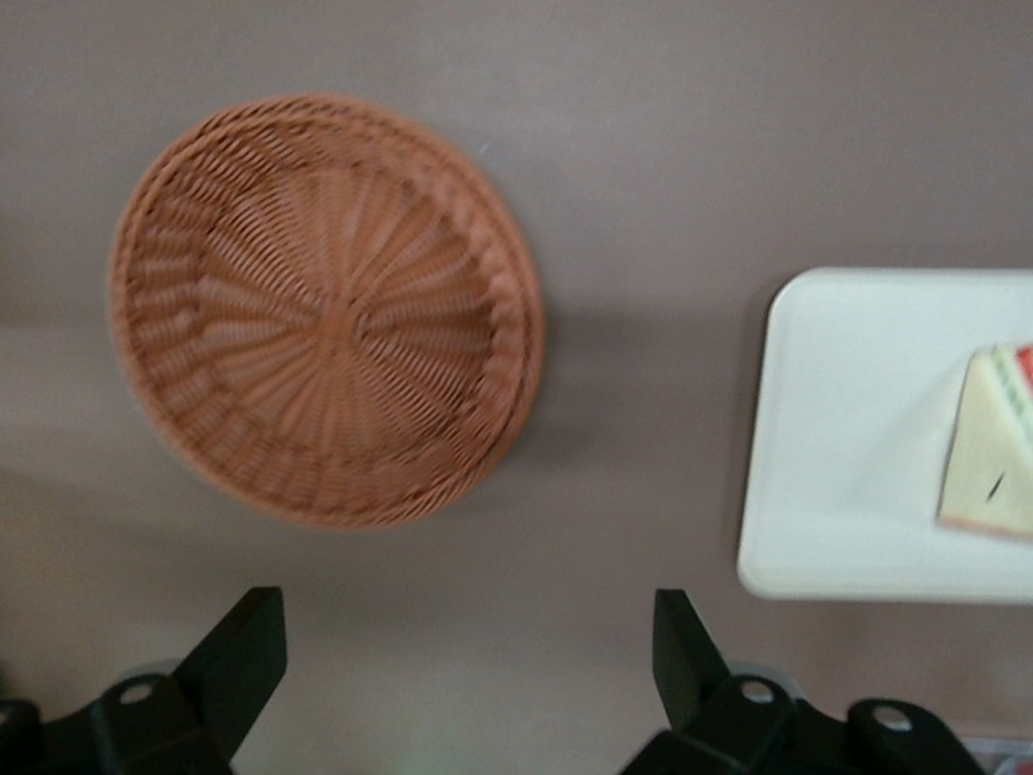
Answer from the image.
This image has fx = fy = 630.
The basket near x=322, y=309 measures 28.9 cm across.
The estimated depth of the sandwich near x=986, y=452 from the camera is 48.3 cm.
